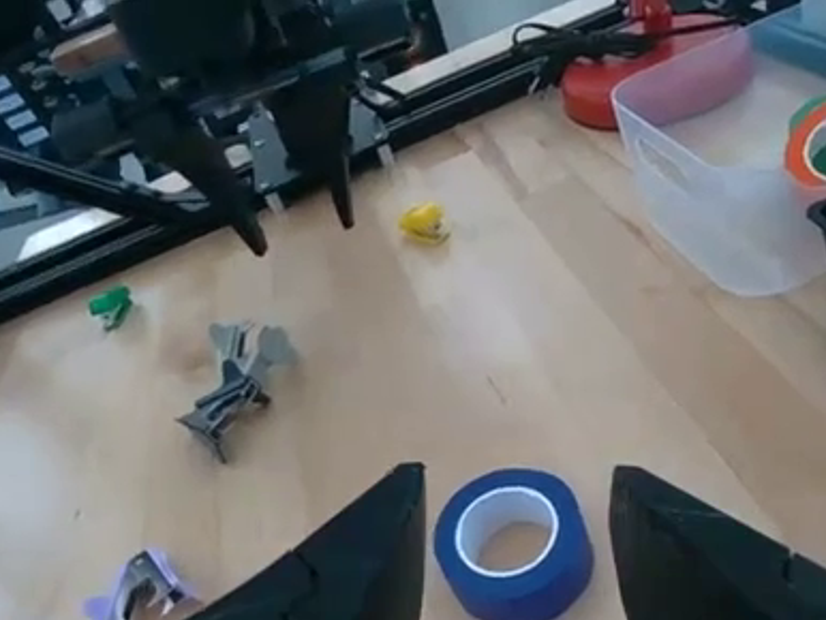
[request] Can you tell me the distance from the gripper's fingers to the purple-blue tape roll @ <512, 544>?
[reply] approximately 19.9 cm
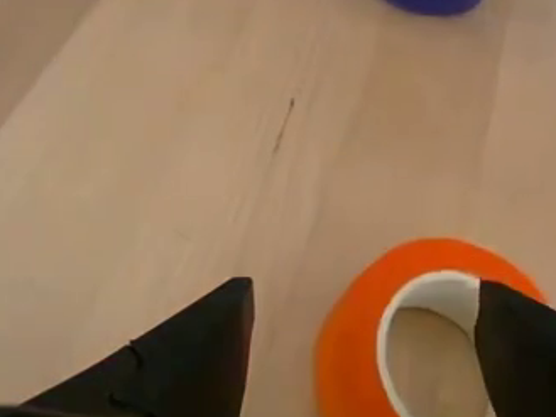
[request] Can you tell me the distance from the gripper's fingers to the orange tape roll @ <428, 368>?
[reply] approximately 5.3 cm
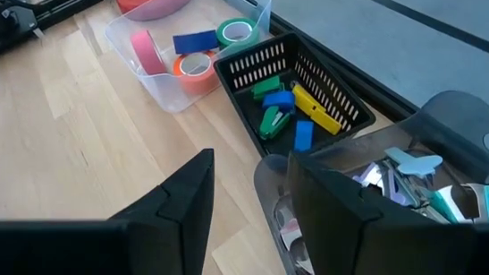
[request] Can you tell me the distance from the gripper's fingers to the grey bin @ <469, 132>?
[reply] approximately 23.7 cm
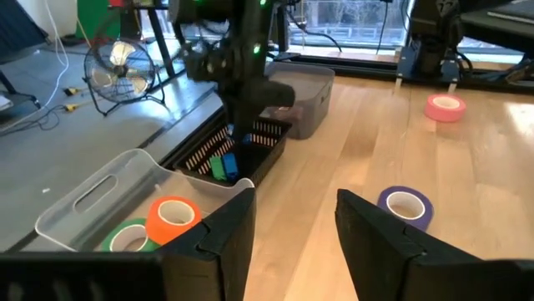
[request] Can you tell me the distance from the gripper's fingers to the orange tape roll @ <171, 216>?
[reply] approximately 25.1 cm
